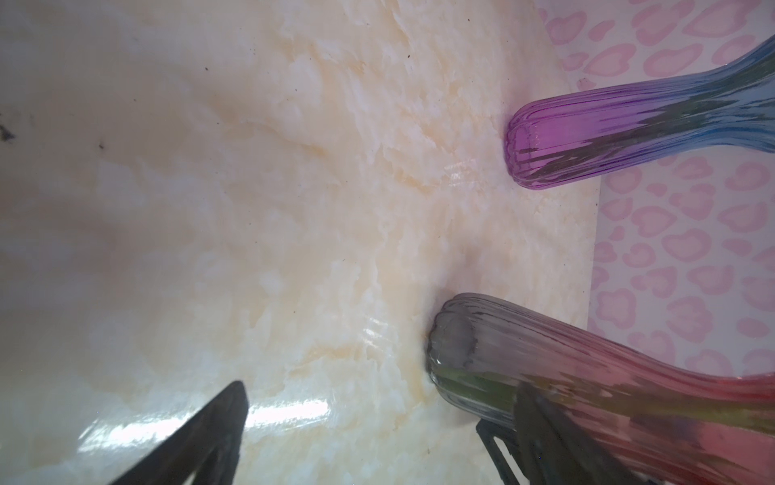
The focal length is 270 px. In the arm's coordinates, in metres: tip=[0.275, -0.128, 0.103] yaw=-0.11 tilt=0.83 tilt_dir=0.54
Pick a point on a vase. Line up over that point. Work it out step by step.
Vase: at (687, 427)
Going straight down, the gripper lands at: (271, 331)
Gap right in the image ≈ 0.180 m
Gap up in the image ≈ -0.051 m
Image right, in the arm's axes = (cos(yaw), sin(yaw)) = (cos(-0.11), sin(-0.11)) = (0.994, -0.110)
Image up, in the arm's axes = (-sin(yaw), cos(yaw)) = (0.110, 0.994)
Move = gap right · image right + gap up · image up = 0.180 · (0.994, -0.110) + (-0.051) · (0.110, 0.994) = (0.173, -0.070) m
New position = tip + move = (0.275, -0.128) + (0.173, -0.070) = (0.448, -0.198) m
Distance to move = √(0.173² + (-0.070)²) = 0.187 m
Lined up before the move (within 0.02 m)? 0.187 ≥ 0.02, so no
